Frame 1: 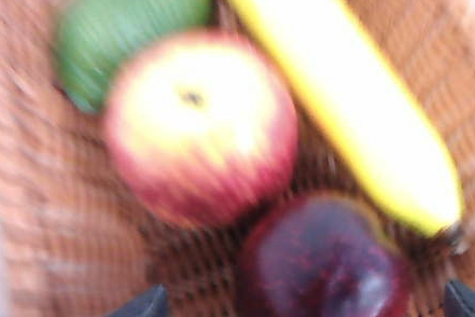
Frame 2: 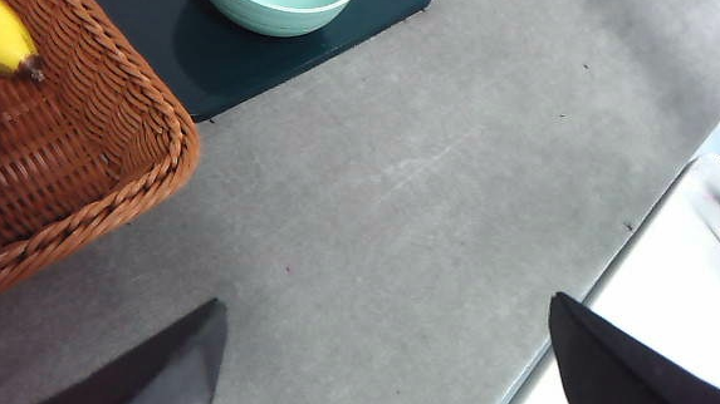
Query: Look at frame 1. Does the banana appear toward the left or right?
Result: right
